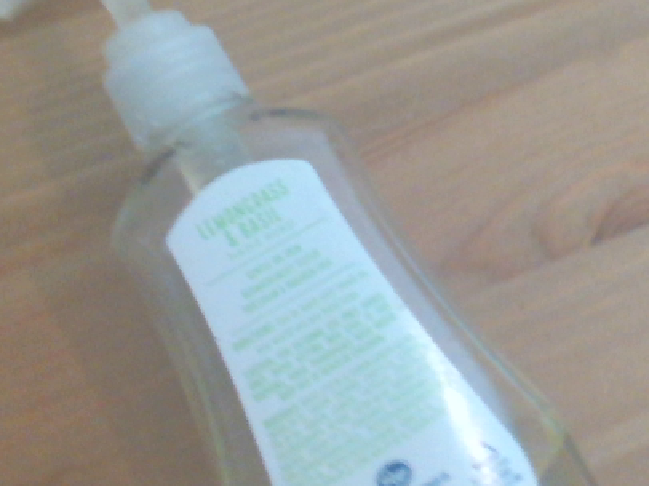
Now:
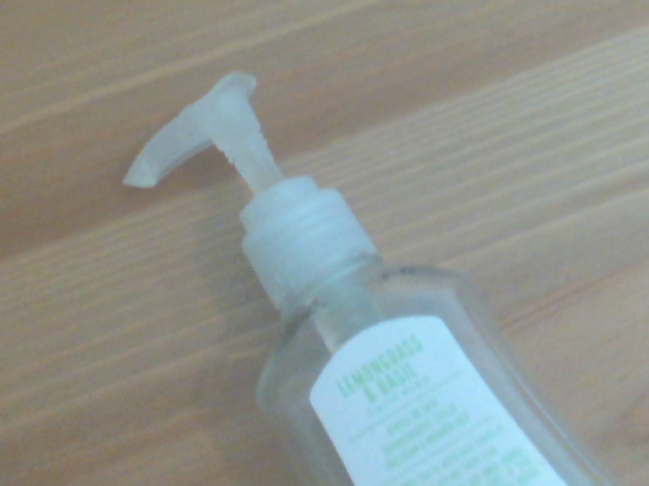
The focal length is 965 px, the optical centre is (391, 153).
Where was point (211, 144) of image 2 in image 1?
out of view
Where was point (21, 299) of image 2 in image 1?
out of view
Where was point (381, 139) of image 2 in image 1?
out of view
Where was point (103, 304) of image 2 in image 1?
out of view
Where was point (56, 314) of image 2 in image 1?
out of view
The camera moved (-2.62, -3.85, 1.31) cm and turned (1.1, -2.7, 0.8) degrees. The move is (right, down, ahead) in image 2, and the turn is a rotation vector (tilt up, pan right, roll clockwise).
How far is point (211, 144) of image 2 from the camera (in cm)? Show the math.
In image 1: out of view, so can't triangulate
Depth ~ 25.4 cm
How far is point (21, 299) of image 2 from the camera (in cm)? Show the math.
In image 1: out of view, so can't triangulate
Depth ~ 24.6 cm
